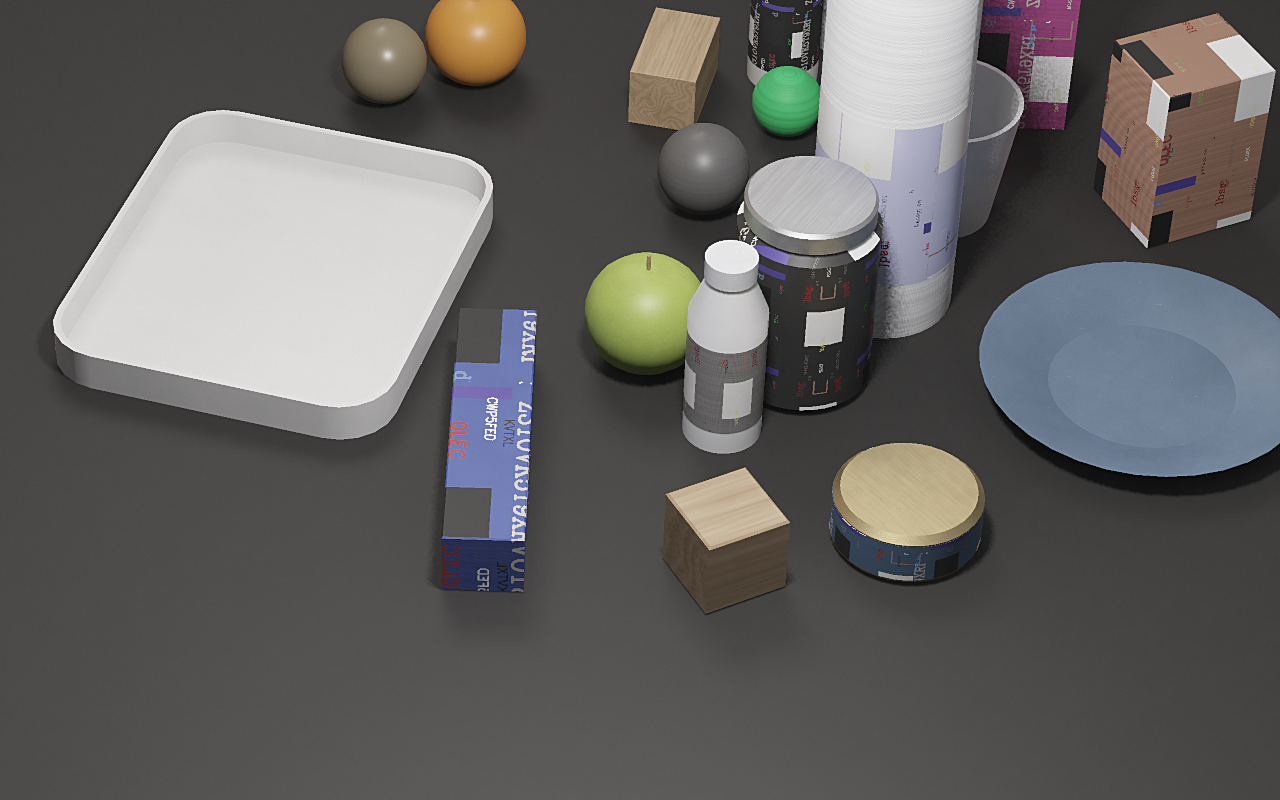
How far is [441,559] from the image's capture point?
6.845 ft

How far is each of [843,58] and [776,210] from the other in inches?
3.75

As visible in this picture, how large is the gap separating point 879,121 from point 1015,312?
0.169 m

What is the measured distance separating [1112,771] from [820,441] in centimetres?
29.5

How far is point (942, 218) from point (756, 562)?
10.57 inches

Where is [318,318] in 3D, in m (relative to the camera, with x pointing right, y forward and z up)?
(-0.191, 2.270, 0.048)

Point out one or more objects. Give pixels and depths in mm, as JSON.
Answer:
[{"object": "tray", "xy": [276, 274], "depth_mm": 2300}, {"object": "ball", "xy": [384, 61], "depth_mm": 2400}]

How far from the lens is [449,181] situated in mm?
2369

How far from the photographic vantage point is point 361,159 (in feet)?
7.800

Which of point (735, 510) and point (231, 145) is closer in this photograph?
point (735, 510)

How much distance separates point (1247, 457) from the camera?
2.177 metres

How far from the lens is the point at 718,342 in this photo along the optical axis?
2.141 metres

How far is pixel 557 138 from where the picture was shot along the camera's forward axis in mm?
2416

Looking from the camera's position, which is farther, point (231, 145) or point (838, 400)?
point (231, 145)

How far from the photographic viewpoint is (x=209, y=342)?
2250 mm

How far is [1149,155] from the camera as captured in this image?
7.598 feet

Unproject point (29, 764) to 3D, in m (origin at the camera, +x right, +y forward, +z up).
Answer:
(-0.318, 1.993, -0.190)

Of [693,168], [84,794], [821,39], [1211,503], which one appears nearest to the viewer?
[84,794]
